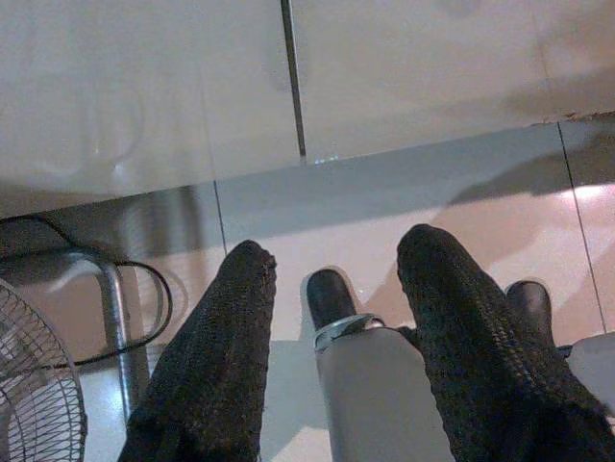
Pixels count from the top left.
In camera coordinates, the surface at (240,336) has a depth of 7 cm.
The distance between the lens and the surface at (335,268) is 62 cm.
Of the two, the surface at (535,178) and the surface at (228,445), the farther is the surface at (535,178).
When the surface at (568,255) and the surface at (225,293) are compared by distance to the camera, the closer is the surface at (225,293).
The straight-line distance between the surface at (335,268) and the surface at (240,336) is 55 cm.
The surface at (279,201) appears at a camera distance of 62 cm.
